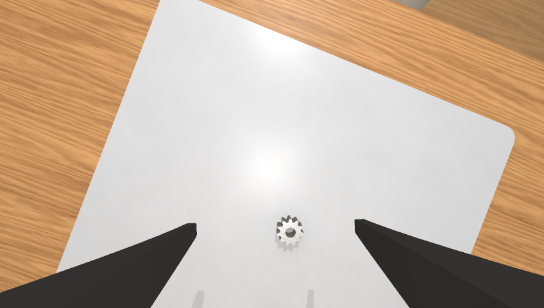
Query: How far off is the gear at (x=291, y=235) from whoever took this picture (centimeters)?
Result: about 26.5 centimeters
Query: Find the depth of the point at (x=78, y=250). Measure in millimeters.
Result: about 266 millimeters
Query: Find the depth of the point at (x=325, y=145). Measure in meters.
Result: about 0.273 meters
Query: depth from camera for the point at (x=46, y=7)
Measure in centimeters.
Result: about 26.2 centimeters
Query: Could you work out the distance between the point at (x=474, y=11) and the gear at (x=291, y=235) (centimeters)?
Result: about 140.2 centimeters
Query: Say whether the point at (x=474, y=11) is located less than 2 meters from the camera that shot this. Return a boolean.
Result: true
